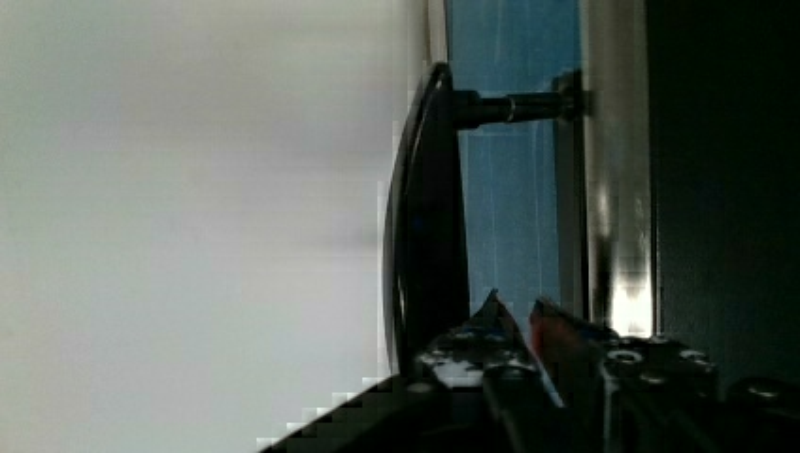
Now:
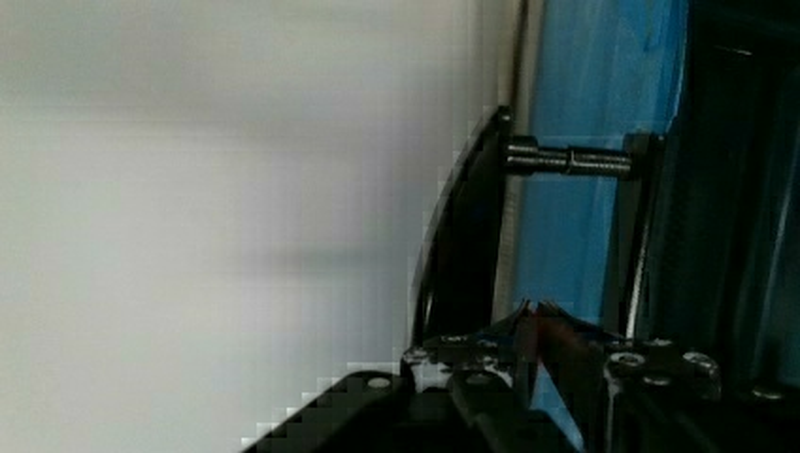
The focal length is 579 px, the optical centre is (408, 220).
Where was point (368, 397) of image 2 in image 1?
on the gripper
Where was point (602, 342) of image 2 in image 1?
on the gripper
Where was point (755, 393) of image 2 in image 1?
on the gripper
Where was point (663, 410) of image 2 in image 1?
on the gripper
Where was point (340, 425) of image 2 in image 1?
on the gripper
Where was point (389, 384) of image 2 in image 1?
on the gripper
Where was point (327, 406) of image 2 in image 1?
on the gripper
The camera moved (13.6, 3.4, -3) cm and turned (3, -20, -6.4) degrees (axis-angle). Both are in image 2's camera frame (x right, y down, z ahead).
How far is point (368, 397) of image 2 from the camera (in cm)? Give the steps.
Same point in image 1: it moves with the camera, so can't triangulate
Estimated depth ≈ 10.2 cm
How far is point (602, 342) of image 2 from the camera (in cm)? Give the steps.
Same point in image 1: it moves with the camera, so can't triangulate
Estimated depth ≈ 13.7 cm
